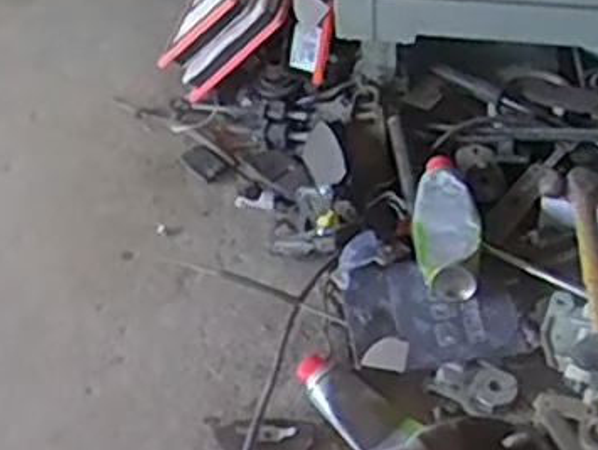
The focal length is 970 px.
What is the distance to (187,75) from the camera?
1360mm

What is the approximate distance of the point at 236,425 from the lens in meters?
1.061

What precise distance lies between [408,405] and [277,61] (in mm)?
509

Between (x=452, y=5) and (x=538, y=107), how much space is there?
17.1 centimetres

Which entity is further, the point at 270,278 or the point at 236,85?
the point at 236,85

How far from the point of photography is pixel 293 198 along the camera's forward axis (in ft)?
4.033

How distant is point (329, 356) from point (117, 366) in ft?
0.817

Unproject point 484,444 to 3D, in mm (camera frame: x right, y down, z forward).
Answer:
(88, 104, 452)

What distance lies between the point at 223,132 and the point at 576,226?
49.5cm

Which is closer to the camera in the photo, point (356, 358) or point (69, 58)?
point (356, 358)

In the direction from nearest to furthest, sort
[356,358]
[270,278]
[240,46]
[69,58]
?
1. [356,358]
2. [270,278]
3. [240,46]
4. [69,58]

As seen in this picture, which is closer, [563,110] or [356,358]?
[356,358]

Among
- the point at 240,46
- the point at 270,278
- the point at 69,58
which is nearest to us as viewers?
the point at 270,278

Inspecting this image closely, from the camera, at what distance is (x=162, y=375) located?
112.1 cm

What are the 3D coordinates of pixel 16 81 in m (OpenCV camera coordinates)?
(-0.432, -0.218, 1.519)

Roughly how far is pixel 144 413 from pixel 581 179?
57.1cm

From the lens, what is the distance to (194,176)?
1.301m

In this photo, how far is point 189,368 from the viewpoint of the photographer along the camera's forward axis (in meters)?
1.126

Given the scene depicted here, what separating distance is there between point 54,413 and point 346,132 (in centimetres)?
50.9

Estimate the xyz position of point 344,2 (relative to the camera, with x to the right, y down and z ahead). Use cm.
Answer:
(5.8, -27.9, 124.1)

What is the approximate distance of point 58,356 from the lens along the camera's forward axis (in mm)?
1154

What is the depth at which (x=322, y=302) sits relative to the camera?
1145 millimetres

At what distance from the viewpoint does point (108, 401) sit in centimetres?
110.5
